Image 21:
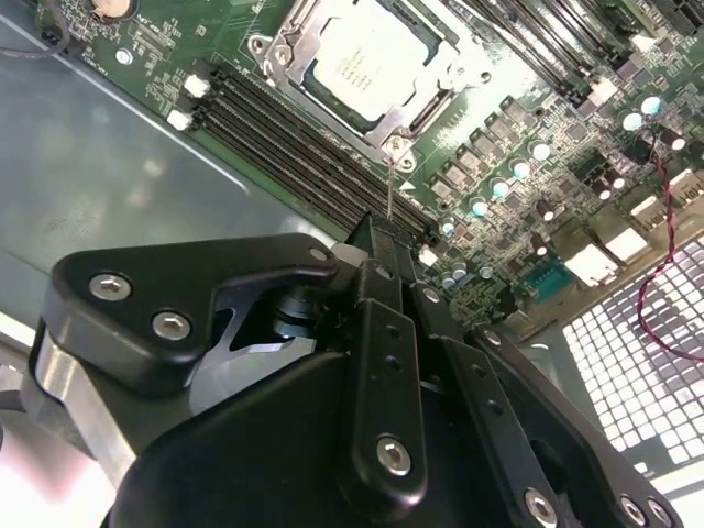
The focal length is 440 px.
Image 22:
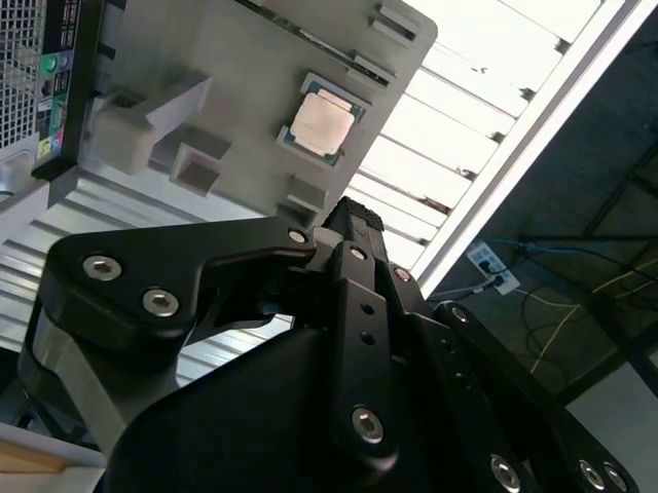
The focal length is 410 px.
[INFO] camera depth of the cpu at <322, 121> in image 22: 32.6 cm.
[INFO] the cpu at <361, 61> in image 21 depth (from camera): 20.3 cm.
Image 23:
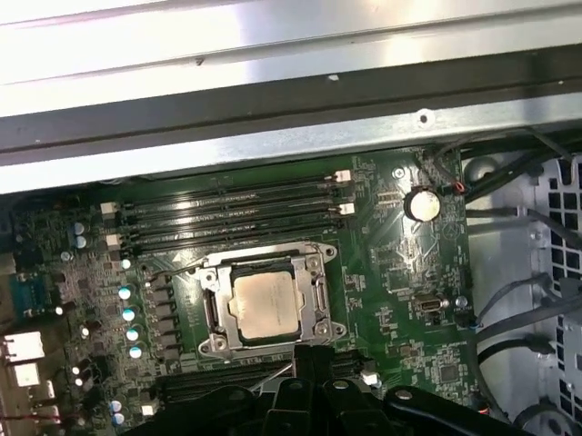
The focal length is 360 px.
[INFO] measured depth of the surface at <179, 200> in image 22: 39.4 cm.
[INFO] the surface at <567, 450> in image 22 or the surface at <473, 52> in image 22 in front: The surface at <567, 450> in image 22.
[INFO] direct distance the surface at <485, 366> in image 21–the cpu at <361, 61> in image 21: 16.0 cm.
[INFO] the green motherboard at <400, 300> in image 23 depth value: 25.5 cm.
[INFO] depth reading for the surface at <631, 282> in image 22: 137.4 cm.
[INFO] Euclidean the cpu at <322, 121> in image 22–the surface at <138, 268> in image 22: 27.1 cm.
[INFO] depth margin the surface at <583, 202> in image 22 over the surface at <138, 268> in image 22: 116.0 cm.
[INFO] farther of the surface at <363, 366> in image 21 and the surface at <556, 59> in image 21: The surface at <556, 59> in image 21.
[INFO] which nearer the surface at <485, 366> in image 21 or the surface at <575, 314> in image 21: The surface at <485, 366> in image 21.
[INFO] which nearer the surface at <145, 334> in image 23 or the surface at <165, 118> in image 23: The surface at <165, 118> in image 23.
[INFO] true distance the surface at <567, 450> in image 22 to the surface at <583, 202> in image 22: 137.6 cm.
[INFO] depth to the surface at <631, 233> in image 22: 126.2 cm.
